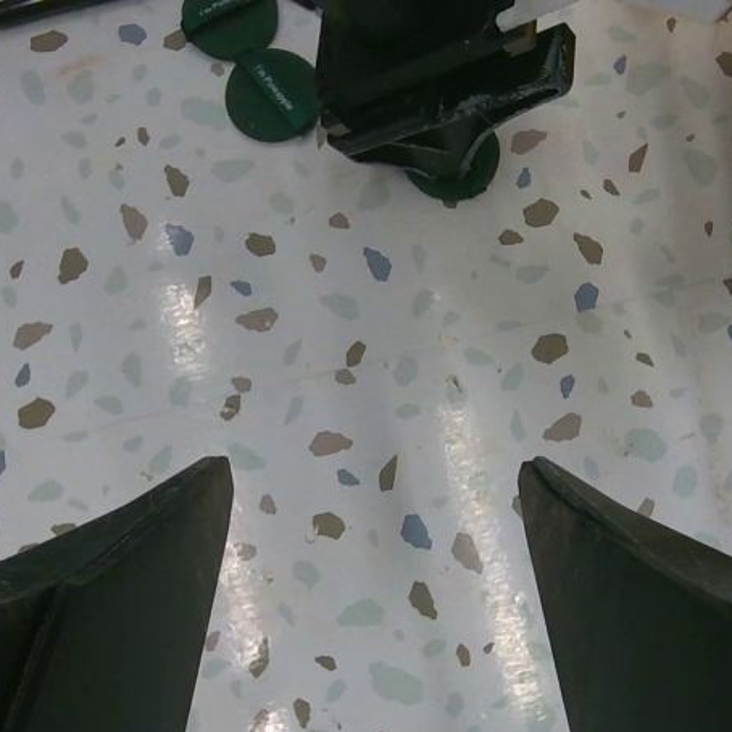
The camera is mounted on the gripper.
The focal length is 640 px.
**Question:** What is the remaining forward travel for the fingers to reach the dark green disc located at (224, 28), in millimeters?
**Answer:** 284 millimeters.

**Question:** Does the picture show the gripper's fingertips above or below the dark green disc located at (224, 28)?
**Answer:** Below.

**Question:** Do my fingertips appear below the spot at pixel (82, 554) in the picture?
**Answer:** No.

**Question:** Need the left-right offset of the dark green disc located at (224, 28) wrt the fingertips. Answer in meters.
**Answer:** Left 0.081 meters.

